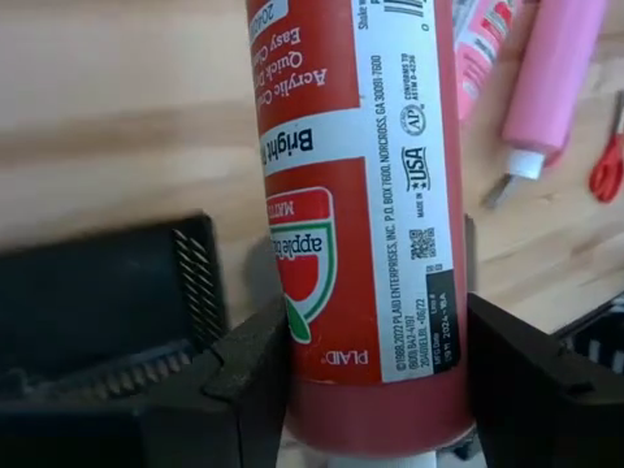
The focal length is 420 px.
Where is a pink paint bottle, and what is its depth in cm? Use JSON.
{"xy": [568, 20], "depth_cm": 32.4}
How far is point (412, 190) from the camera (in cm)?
8.2
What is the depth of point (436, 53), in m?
0.085
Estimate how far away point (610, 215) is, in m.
0.507
